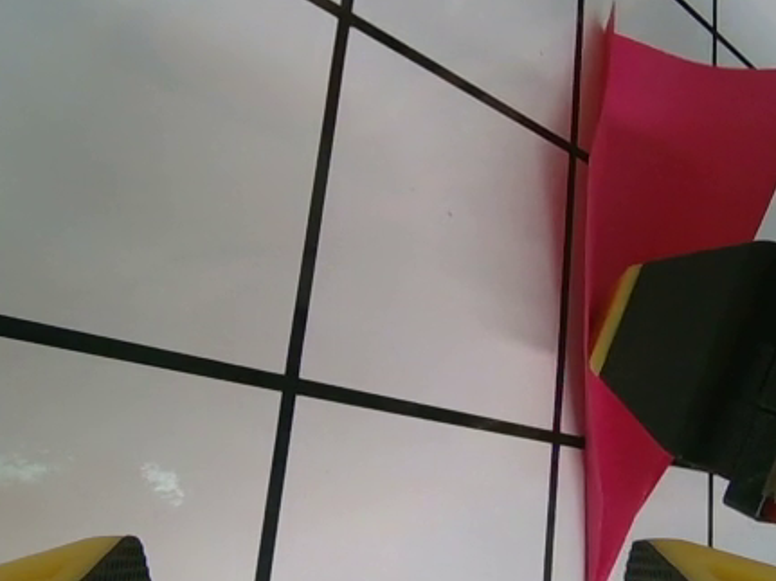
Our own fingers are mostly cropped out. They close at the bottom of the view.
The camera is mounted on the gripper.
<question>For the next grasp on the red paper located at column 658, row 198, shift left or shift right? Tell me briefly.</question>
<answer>The red paper? right.</answer>
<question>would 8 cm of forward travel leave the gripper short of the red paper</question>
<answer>Yep.</answer>
